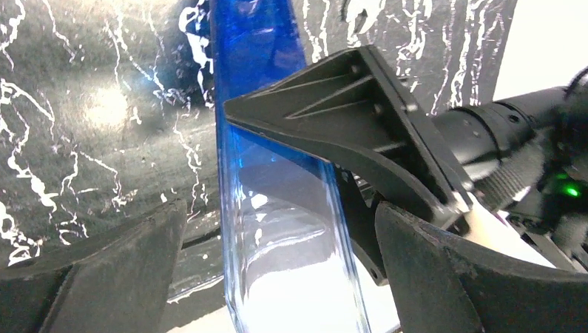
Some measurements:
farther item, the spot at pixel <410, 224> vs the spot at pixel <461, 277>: the spot at pixel <410, 224>
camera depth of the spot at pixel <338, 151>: 14.5 centimeters
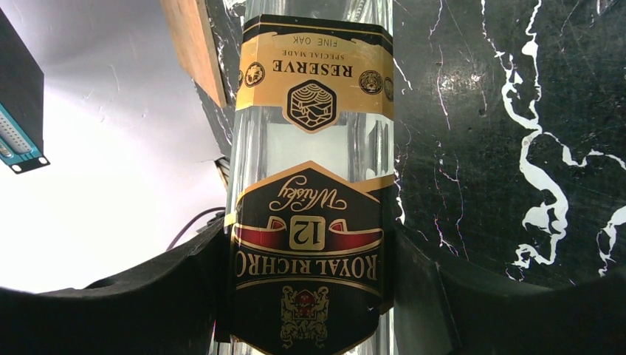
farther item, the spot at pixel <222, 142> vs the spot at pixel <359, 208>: the spot at pixel <222, 142>
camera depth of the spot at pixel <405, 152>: 25.9 centimeters
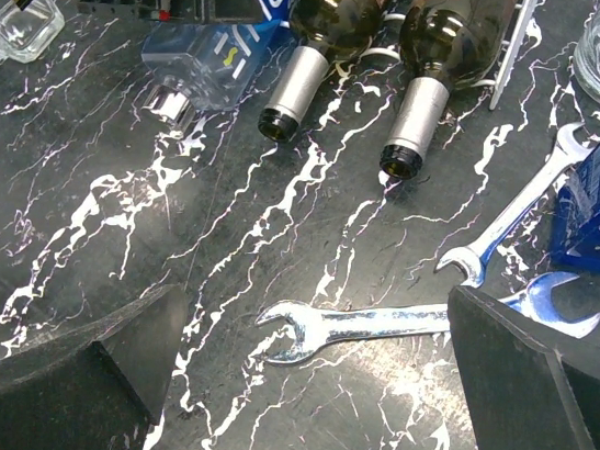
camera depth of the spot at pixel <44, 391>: 7.6 centimeters
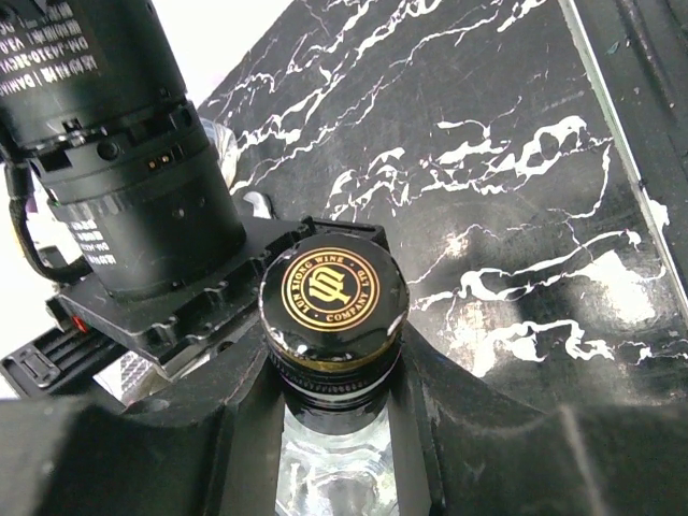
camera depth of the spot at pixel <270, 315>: 9.4 centimeters
